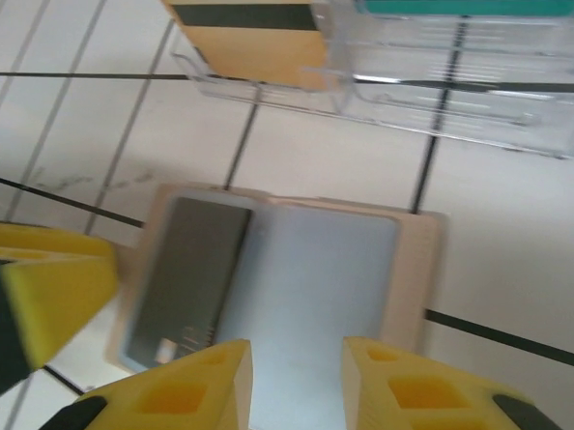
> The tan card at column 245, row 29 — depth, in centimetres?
~18.2 centimetres
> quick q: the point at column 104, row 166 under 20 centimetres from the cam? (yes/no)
no
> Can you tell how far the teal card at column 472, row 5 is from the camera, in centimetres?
~14.0 centimetres
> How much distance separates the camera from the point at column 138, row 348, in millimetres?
~192 millimetres
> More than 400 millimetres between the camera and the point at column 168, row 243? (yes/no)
no
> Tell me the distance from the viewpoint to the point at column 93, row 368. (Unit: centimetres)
~21.5 centimetres
